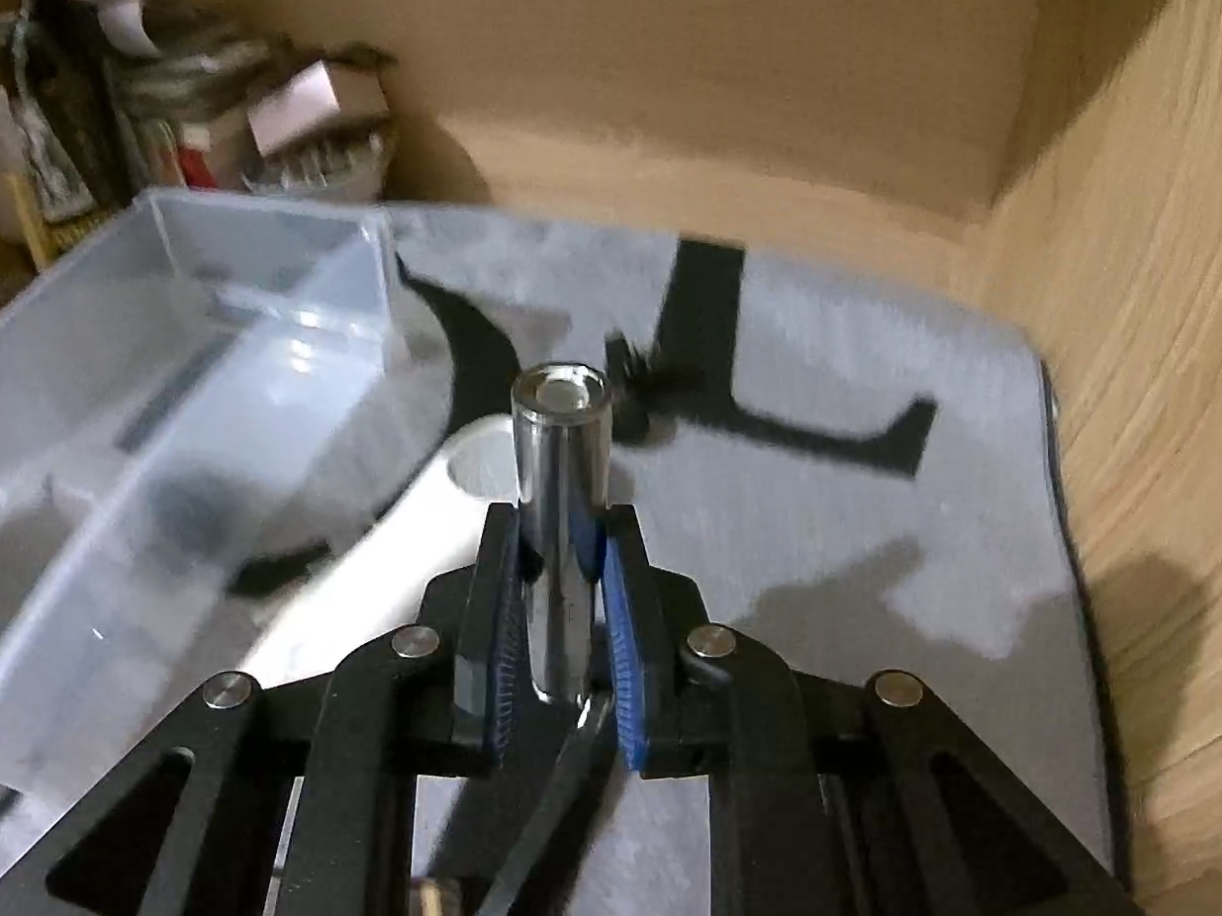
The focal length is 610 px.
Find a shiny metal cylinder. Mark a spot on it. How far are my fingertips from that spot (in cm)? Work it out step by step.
Where the fingertips would meet: at (560, 546), depth ≈ 12.9 cm
Shiny metal cylinder: at (561, 406), depth ≈ 9.6 cm
Forward = object depth - fingertip depth = 9.6 - 12.9 = -3.3 cm
Right of the fingertips ≈ 0.0 cm
Down from the fingertips ≈ -3.2 cm
Straight-line distance = √(forward² + right² + down²) = √((-3.3)² + 0.0² + (-3.2)²) = 4.6 cm
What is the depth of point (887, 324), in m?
0.292
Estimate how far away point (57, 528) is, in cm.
19.9
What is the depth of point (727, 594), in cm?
19.9
